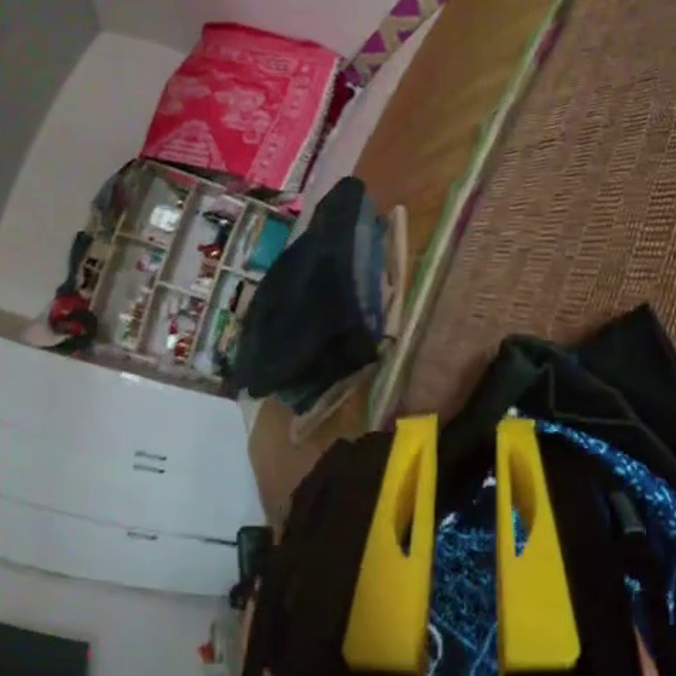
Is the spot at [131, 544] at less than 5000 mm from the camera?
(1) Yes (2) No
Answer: 1
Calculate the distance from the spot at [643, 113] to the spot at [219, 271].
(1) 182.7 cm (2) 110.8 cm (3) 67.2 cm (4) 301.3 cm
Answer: 4
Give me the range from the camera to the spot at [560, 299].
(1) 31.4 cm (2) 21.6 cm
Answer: 1
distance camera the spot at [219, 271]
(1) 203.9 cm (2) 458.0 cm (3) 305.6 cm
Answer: 3
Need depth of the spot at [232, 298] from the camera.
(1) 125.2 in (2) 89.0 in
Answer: 1
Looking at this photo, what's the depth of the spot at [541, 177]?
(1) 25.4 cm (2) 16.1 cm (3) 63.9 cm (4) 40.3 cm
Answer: 4
